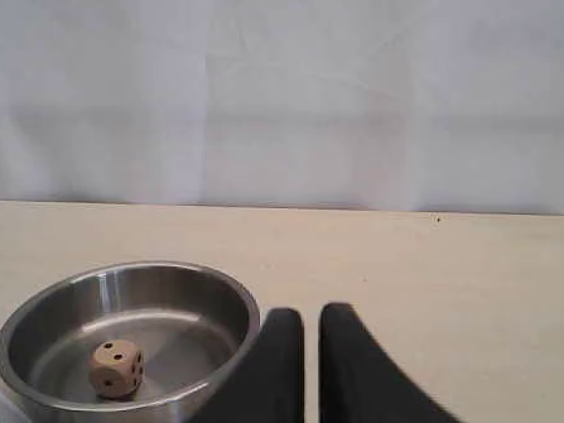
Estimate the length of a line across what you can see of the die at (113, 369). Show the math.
Real span ≈ 3.5 cm
Endpoints: (91, 369), (143, 369)
Span in the image = 143 - 91 = 52 px
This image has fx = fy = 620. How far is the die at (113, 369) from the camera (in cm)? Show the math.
Depth = focal length × real span / span in the image = 620 × 3.5 / 52 = 41.7 cm
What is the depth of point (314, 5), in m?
0.63
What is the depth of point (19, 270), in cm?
58.7
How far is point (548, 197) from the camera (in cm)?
71.9
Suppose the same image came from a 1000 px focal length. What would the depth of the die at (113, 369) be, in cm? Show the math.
Depth = focal length × real span / span in the image = 1000 × 3.5 / 52 = 67.3 cm
